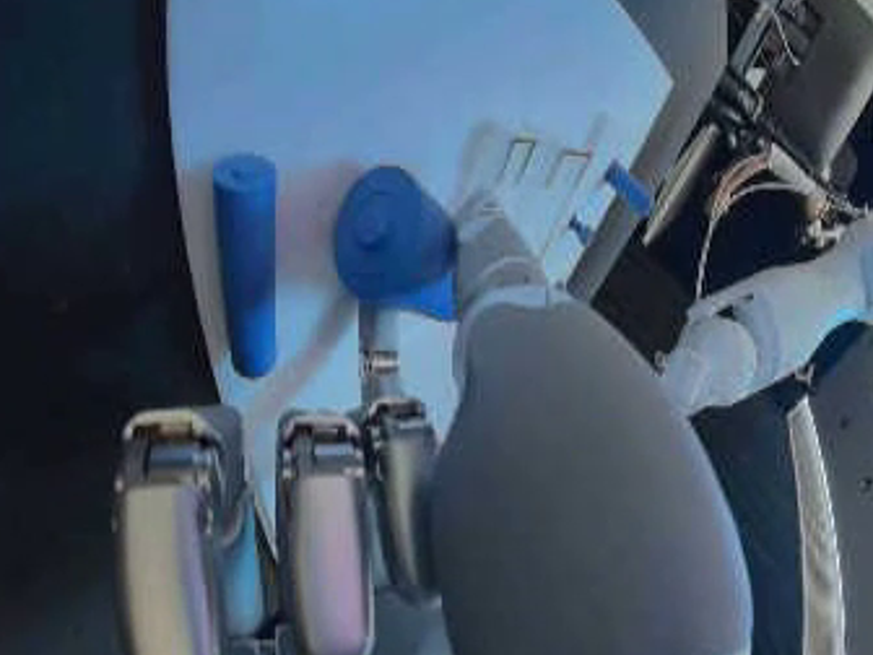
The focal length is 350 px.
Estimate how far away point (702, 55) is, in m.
0.290
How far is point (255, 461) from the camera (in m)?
0.146
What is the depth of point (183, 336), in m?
0.087
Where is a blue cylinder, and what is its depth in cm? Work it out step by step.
Location: (242, 261)
Edge pixels: (245, 154), (245, 375)
Apparent span = 375 - 154 = 221 px
Physical span ~ 4.8 cm
Distance = focal length * physical span / apparent span = 350 * 4.8 / 221 = 7.6 cm
